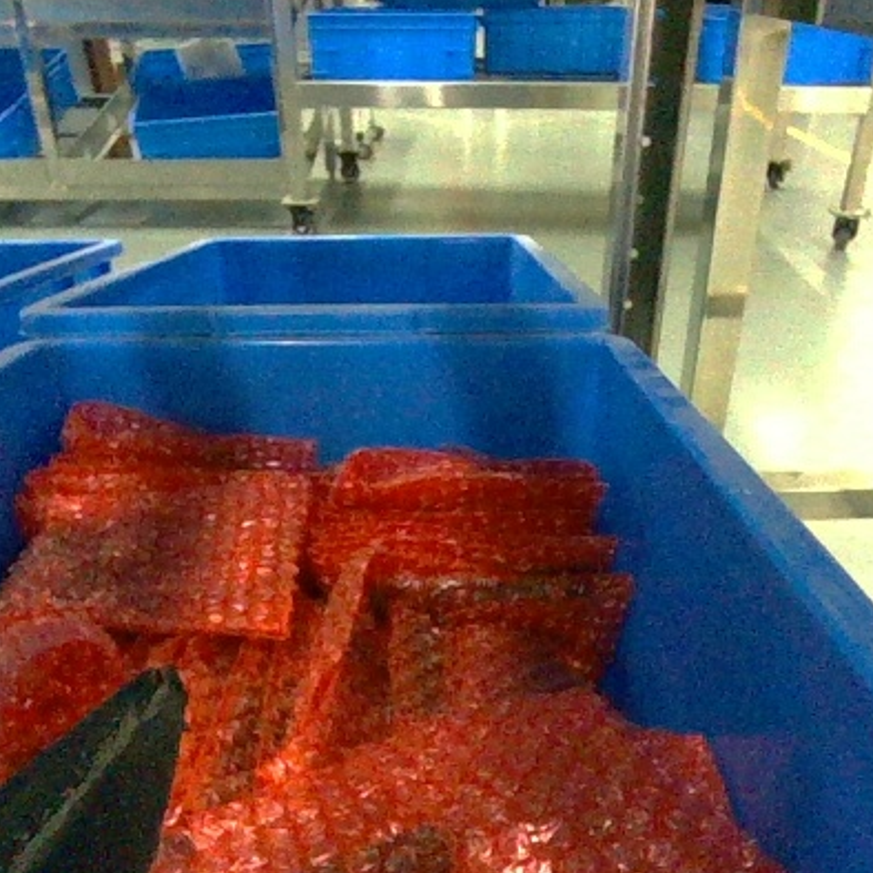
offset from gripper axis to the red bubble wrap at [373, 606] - left by 5 cm / down by 17 cm
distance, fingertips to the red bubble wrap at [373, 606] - 29 cm
